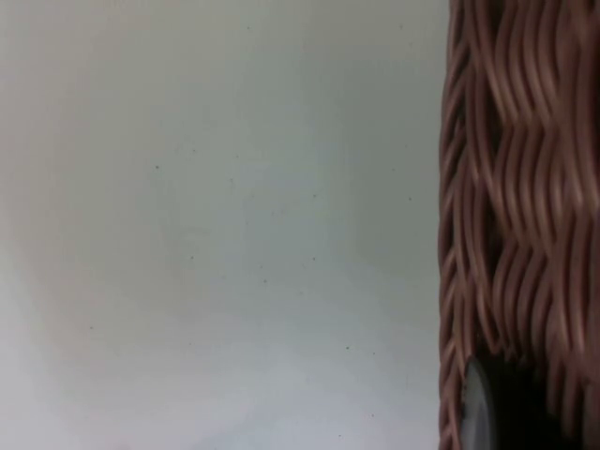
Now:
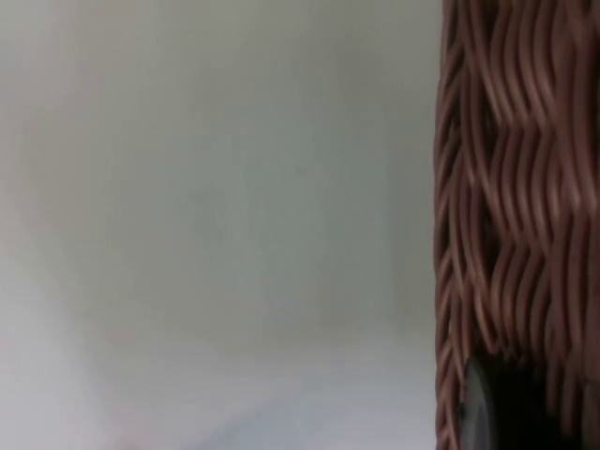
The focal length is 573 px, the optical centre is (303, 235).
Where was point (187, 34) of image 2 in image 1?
[207, 89]
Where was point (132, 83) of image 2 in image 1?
[158, 127]
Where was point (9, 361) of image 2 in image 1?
[29, 364]
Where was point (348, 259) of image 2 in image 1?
[331, 290]
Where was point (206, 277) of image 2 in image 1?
[208, 299]
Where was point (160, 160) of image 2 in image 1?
[176, 194]
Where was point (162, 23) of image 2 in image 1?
[187, 79]
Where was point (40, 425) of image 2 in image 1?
[51, 425]
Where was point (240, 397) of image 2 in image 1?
[229, 410]
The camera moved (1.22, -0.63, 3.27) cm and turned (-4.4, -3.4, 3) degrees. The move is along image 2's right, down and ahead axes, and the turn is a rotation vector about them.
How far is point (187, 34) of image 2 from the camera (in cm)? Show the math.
In image 1: (207, 89)
Lens distortion: small
Without the rotation = (207, 89) rotated by (4.4, 3.4, -3) degrees = (231, 47)
Shift in x = 231 - 187 = 44 px
Pixels from centre = 231 - 303 = -72 px
Depth = (focal length * move right - pixels from centre * move ahead) / shift = (573 * 1.22 - (-72) * 3.27) / 44 = (699.06 - (-235.44)) / 44 = 934.5 / 44 = 21.2 cm
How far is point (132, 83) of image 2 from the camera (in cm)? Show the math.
In image 1: (158, 127)
Lens distortion: small
Without the rotation = (158, 127) rotated by (4.4, 3.4, -3) degrees = (185, 89)
Shift in x = 185 - 132 = 53 px
Pixels from centre = 185 - 303 = -118 px
Depth = (focal length * move right - pixels from centre * move ahead) / shift = (573 * 1.22 - (-118) * 3.27) / 53 = (699.06 - (-385.86)) / 53 = 1084.92 / 53 = 20.5 cm
